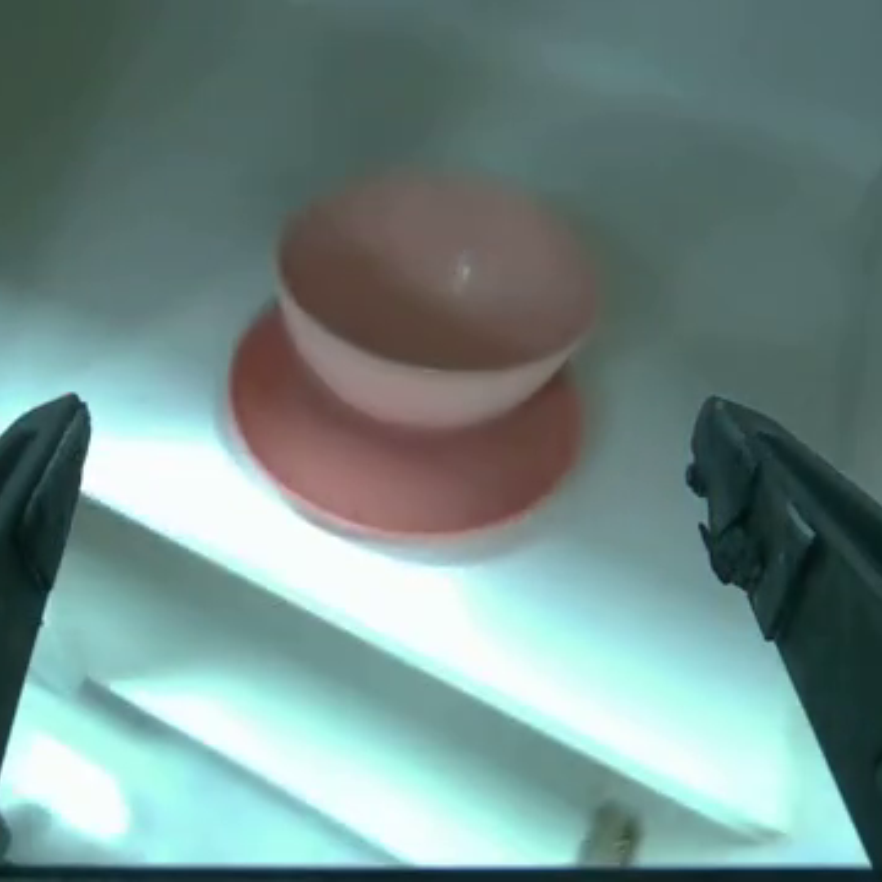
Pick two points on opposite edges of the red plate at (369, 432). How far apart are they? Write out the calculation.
Physical size: about 14.2 cm
Endpoints: (232, 402), (562, 475)
Size in pixels = sqrt((562 - 232)^2 + (475 - 402)^2) = 338 px
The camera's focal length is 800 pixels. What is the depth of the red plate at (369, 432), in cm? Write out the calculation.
Depth = focal length * physical size / size in pixels = 800 * 14.2 / 338 = 33.6 cm
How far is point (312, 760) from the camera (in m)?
0.54
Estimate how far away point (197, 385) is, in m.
0.36
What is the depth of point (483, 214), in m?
0.37
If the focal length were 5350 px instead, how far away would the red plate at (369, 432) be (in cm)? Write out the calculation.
Depth = focal length * physical size / size in pixels = 5350 * 14.2 / 338 = 224.8 cm
